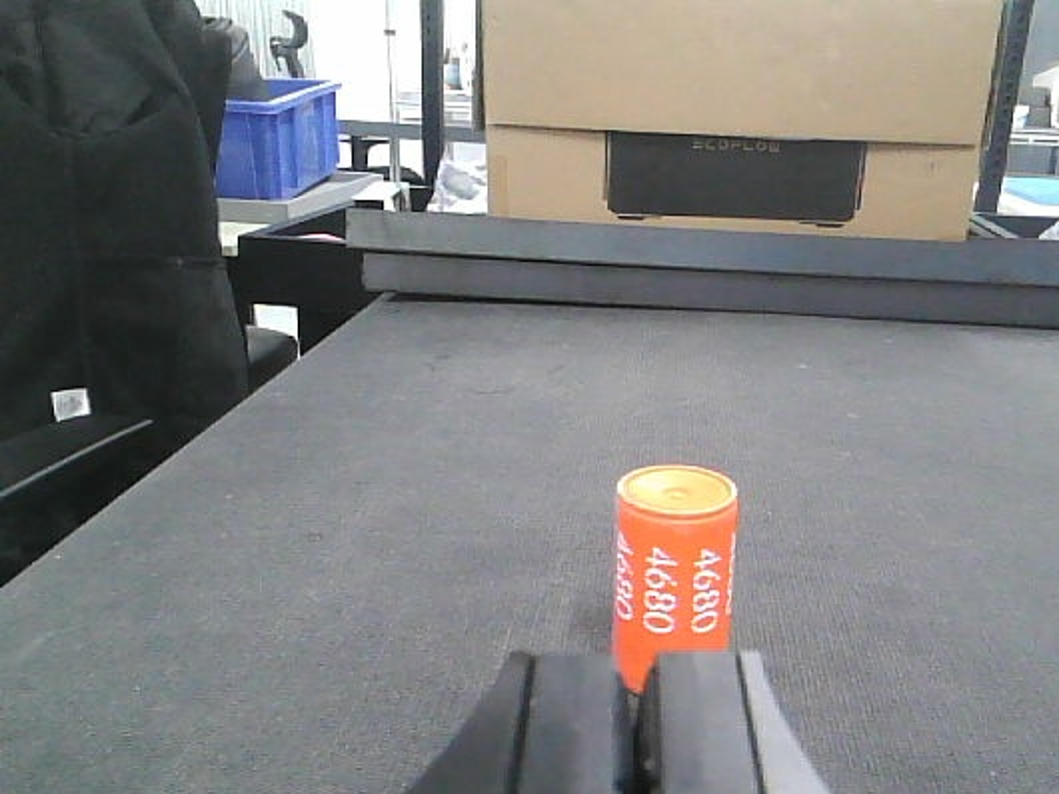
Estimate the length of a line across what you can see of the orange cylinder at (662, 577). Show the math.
Real size ≈ 4.3 cm
Opposite edges: (616, 576), (731, 580)
Size in pixels = √((731 - 616)² + (580 - 576)²) = 115 px
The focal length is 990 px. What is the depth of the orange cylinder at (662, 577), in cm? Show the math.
Depth = focal length · real size / size in pixels = 990 · 4.3 / 115 = 37.0 cm
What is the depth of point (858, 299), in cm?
92.7
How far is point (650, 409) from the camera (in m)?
0.68
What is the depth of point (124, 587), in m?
0.44
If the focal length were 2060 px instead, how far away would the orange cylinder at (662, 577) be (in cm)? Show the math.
Depth = focal length · real size / size in pixels = 2060 · 4.3 / 115 = 77.0 cm
